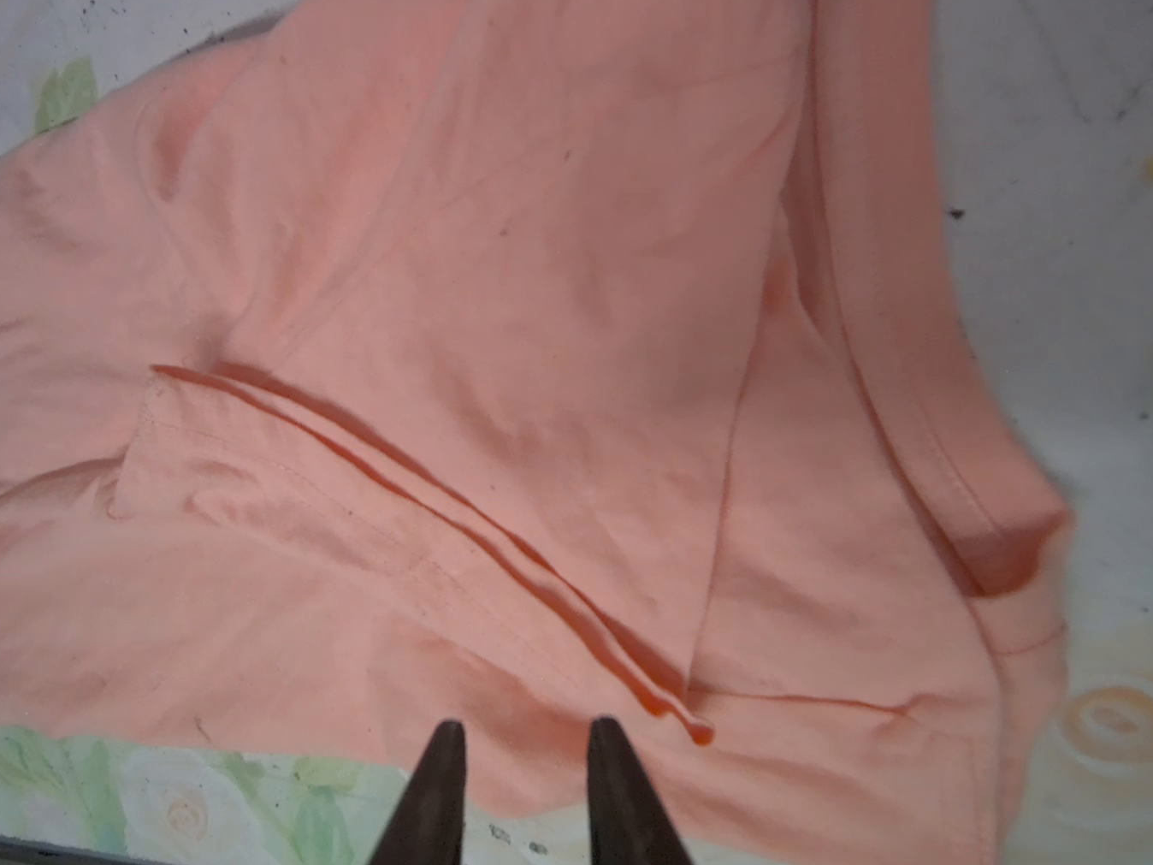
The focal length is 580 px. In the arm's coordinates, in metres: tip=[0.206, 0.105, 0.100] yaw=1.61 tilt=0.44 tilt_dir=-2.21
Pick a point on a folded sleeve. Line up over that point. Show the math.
Folded sleeve: at (415, 501)
Going straight down, the gripper lands at: (613, 553)
Error right in the picture ~ -0.061 m
Error up in the picture ~ 0.010 m
Picture right, in the arm's axes = (cos(yaw), sin(yaw)) = (cos(1.61), sin(1.61)) = (-0.039, 0.999)
Picture up, in the arm's axes = (-sin(yaw), cos(yaw)) = (-0.999, -0.039)
Move = error right * picture right + error up * picture up = -0.061 * (-0.039, 0.999) + 0.010 * (-0.999, -0.039) = (-0.008, -0.061) m
Goal = tip + move = (0.206, 0.105) + (-0.008, -0.061) = (0.198, 0.044) m
Length of the move = sqrt((-0.008)**2 + (-0.061)**2) = 0.062 m
Already lined up (within 0.02 m)? 0.062 >= 0.02, so no
